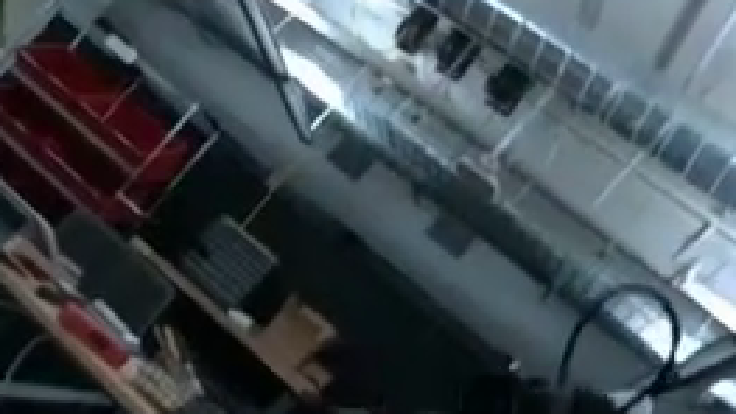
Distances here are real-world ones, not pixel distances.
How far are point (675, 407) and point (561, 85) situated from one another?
4.773 ft

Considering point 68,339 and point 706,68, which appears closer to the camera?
point 68,339

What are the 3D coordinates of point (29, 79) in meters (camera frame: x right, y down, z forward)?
(-1.750, -0.672, 4.552)

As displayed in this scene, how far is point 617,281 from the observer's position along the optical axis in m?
4.281

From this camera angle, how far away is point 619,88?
357.0 cm

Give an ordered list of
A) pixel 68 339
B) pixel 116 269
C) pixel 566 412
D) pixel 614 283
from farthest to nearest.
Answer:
1. pixel 614 283
2. pixel 116 269
3. pixel 68 339
4. pixel 566 412

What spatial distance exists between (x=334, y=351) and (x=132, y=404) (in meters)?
2.398

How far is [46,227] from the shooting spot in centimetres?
236.6

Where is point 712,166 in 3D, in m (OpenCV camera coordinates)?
(1.187, -0.129, 3.521)

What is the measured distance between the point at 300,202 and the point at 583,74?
5.126ft

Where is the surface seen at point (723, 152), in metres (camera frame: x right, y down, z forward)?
(1.201, -0.174, 3.463)

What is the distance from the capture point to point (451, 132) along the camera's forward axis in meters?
4.497

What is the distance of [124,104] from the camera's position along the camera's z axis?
181.26 inches

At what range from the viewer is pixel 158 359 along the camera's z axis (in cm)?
248.8

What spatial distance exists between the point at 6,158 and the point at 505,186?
8.071 ft

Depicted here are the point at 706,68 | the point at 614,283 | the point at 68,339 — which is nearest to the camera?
the point at 68,339

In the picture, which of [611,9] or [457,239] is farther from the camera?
[457,239]

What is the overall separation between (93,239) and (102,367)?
1001 millimetres

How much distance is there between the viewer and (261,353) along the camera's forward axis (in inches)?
171.03

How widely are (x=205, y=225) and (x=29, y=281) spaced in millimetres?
2269

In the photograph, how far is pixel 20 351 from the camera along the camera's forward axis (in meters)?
2.406

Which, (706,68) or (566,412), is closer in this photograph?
(566,412)

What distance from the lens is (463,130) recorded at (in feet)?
14.499
